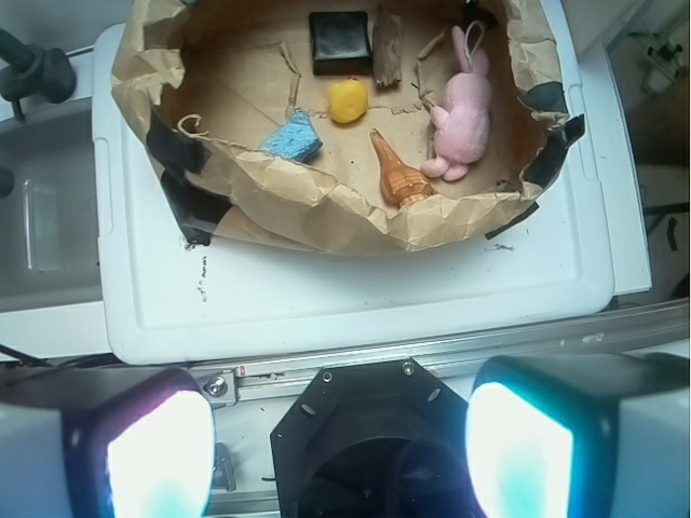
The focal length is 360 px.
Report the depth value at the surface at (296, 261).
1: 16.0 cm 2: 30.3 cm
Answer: 2
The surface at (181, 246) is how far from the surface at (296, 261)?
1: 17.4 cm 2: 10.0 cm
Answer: 2
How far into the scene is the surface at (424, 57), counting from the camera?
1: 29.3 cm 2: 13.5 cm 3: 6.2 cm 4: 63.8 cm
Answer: 1
